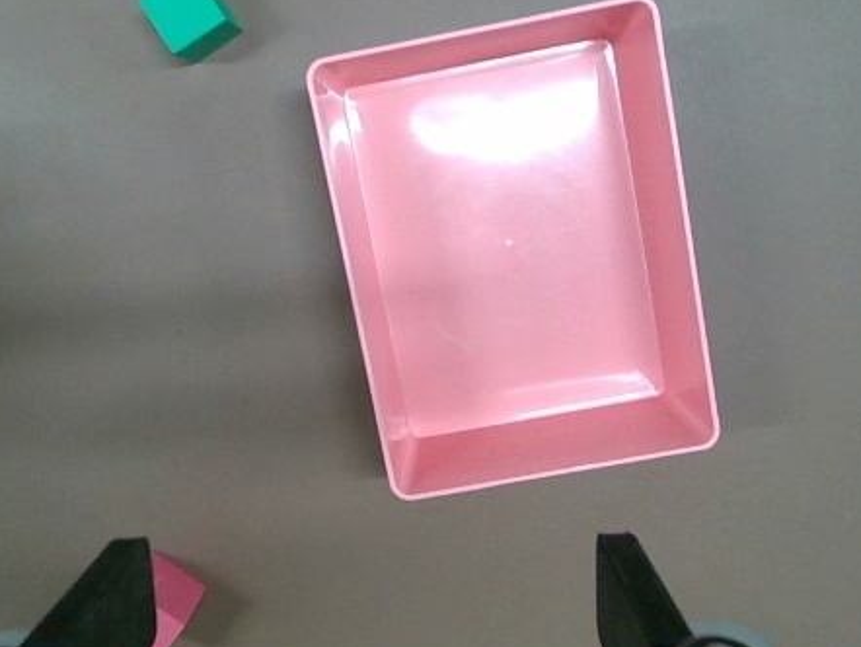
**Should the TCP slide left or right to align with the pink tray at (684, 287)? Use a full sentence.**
Relative to the gripper, the pink tray at (684, 287) is on the right.

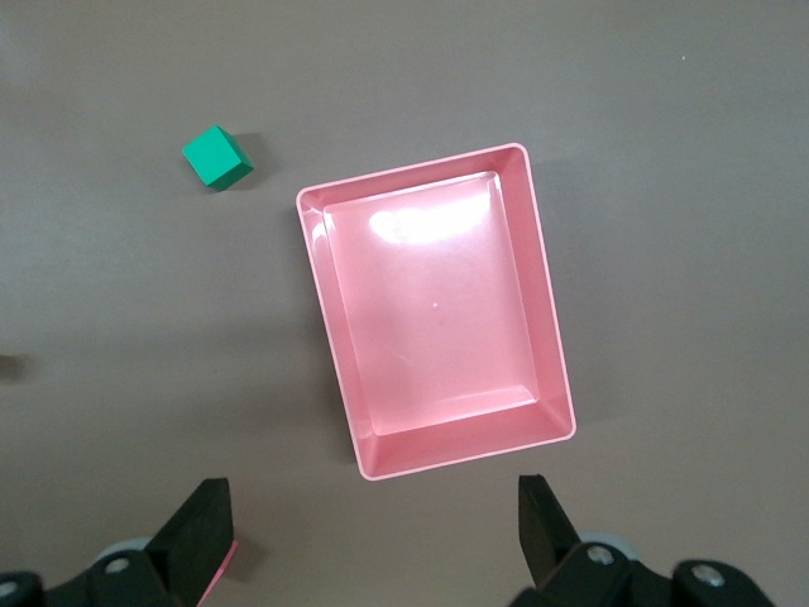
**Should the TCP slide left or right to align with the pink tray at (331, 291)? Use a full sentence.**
Relative to the gripper, the pink tray at (331, 291) is on the left.

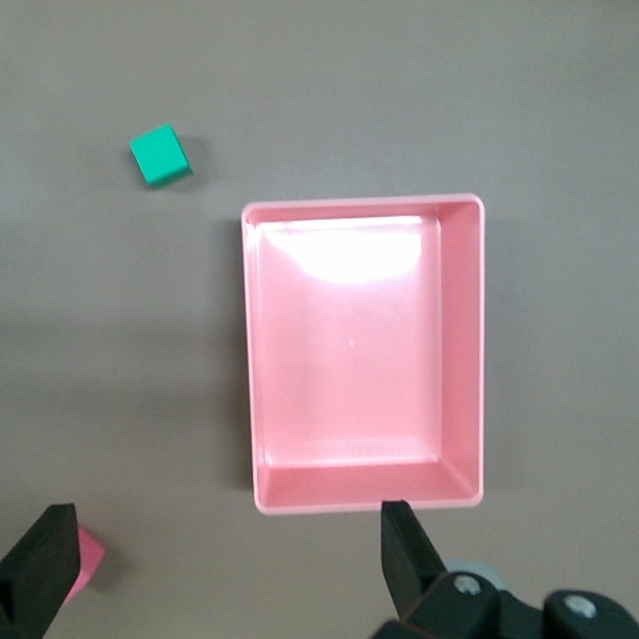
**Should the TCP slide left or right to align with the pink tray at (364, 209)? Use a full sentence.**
Relative to the gripper, the pink tray at (364, 209) is on the right.

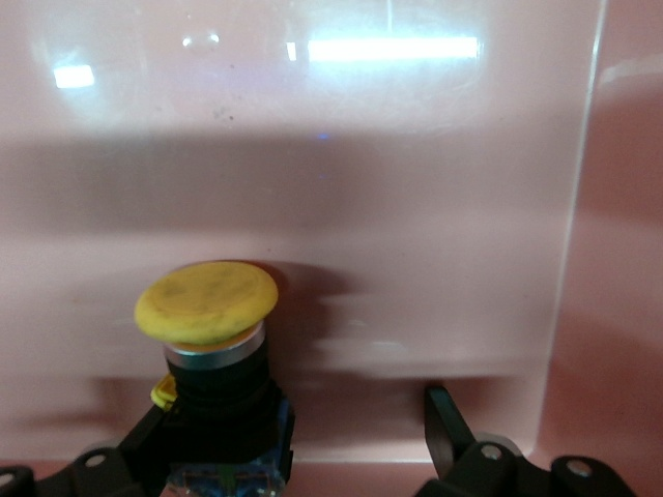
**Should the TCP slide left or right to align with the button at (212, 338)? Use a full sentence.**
Relative to the gripper, the button at (212, 338) is on the left.

